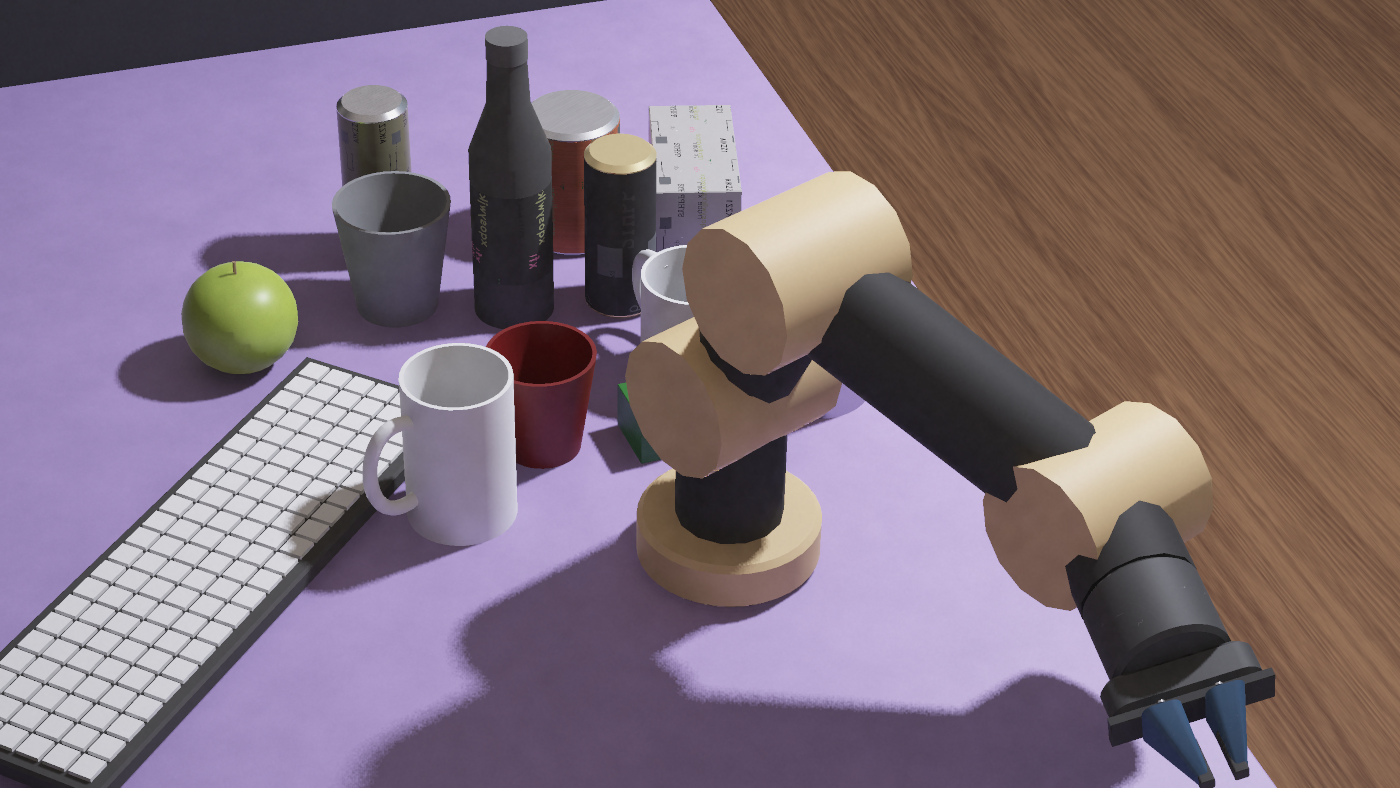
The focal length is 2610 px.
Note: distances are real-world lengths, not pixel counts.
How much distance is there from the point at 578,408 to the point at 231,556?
0.256 meters

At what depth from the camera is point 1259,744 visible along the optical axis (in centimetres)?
254.3

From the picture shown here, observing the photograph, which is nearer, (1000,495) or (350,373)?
(1000,495)

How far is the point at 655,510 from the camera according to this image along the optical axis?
5.643 ft

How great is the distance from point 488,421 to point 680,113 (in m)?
0.453

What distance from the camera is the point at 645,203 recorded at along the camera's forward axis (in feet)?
6.240

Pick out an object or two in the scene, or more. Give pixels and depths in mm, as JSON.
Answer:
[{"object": "box", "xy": [693, 170], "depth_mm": 1986}, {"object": "can", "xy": [617, 219], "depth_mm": 1901}]

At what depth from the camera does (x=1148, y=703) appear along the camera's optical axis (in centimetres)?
145.9

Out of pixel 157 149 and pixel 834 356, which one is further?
pixel 157 149

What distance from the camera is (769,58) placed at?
11.879 ft

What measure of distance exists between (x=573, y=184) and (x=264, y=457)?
0.346 metres

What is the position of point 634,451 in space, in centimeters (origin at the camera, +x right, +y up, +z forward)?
(-4.6, -4.0, 182.5)

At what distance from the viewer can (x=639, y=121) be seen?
2191mm

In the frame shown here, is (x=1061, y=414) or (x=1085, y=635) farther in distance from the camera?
(x=1085, y=635)

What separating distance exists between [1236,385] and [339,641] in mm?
1610

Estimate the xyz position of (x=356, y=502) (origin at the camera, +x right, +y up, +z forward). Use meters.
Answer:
(-0.231, -0.073, 1.754)

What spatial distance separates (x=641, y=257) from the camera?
1901mm

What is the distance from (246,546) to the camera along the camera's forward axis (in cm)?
171.3
